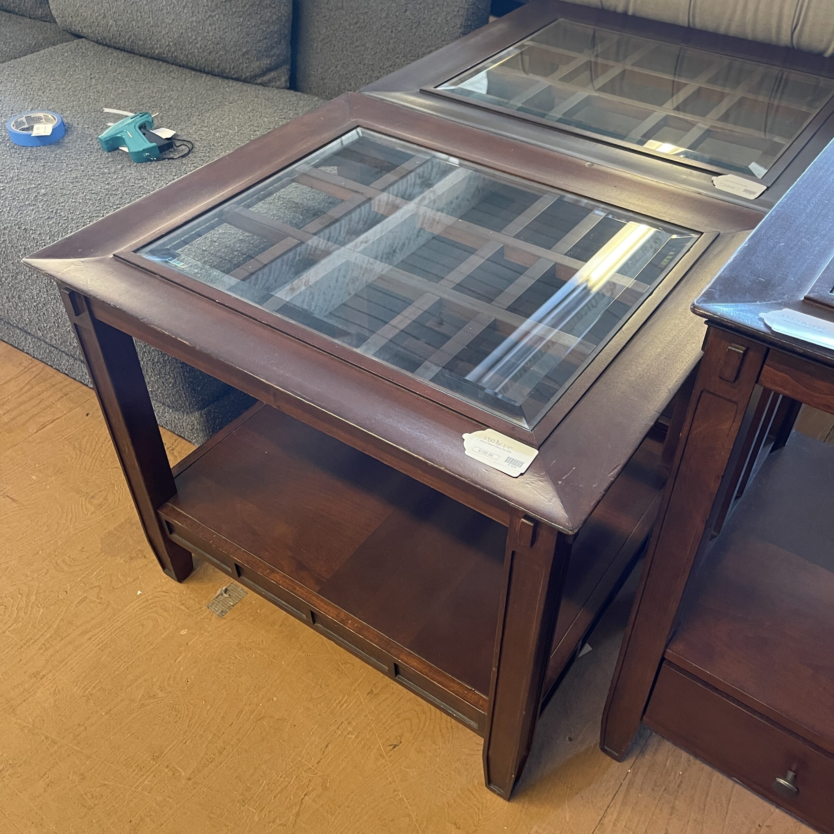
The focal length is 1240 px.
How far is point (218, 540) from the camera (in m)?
1.761
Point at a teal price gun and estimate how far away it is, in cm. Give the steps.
Position in the image: (135, 137)
Edges: (104, 131), (171, 146)
Span in the image = sqrt((171 - 104)^2 + (146 - 131)^2) = 69 px
Actual span ≈ 12.1 cm
Depth = focal length * actual span / span in the image = 1240 * 12.1 / 69 = 217.4 cm
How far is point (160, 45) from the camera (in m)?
2.457
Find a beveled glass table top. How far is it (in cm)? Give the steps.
Position in the image: (435, 266)
Edges: (147, 245), (643, 299)
Span in the image = sqrt((643 - 147)^2 + (299 - 245)^2) = 499 px
Actual span ≈ 61.0 cm
Depth = focal length * actual span / span in the image = 1240 * 61.0 / 499 = 151.6 cm
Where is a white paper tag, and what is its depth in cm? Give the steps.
Position in the image: (499, 451)
Edges: (464, 438), (531, 462)
Span in the image = sqrt((531 - 464)^2 + (462 - 438)^2) = 71 px
Actual span ≈ 7.4 cm
Depth = focal length * actual span / span in the image = 1240 * 7.4 / 71 = 129.2 cm
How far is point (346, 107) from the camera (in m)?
1.793
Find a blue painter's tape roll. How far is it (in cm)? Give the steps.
Position in the image: (36, 128)
Edges: (7, 130), (65, 126)
Span in the image = sqrt((65 - 7)^2 + (130 - 126)^2) = 58 px
Actual span ≈ 10.5 cm
Depth = focal length * actual span / span in the image = 1240 * 10.5 / 58 = 224.5 cm
